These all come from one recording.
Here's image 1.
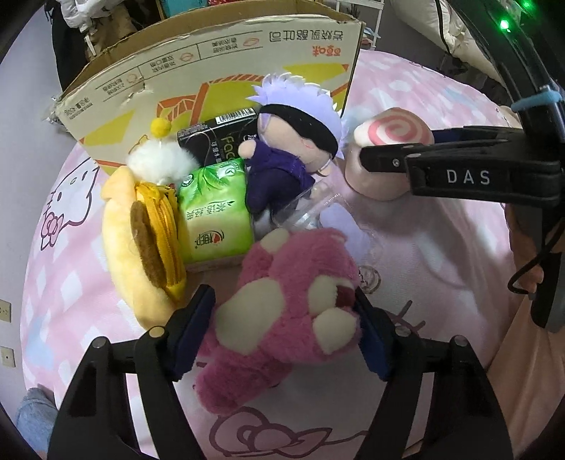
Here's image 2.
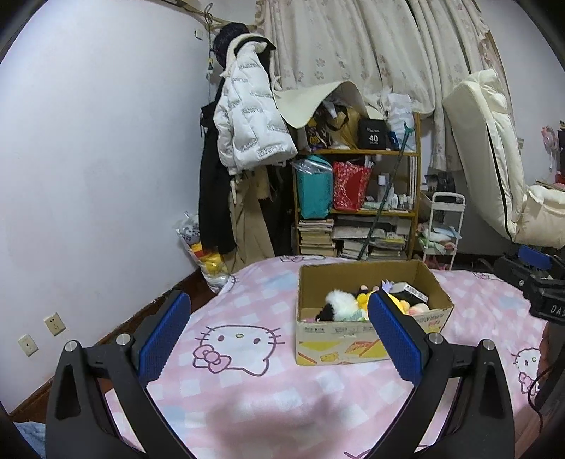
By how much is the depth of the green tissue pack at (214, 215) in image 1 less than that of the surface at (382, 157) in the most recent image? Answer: 1075 millimetres
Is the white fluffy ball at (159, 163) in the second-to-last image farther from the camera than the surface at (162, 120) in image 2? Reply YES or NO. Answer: NO
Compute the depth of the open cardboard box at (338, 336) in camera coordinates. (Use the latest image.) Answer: roughly 260 millimetres
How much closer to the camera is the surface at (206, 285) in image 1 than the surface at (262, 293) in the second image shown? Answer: 416 millimetres
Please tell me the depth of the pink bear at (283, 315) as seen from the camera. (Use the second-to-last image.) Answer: roughly 89 millimetres
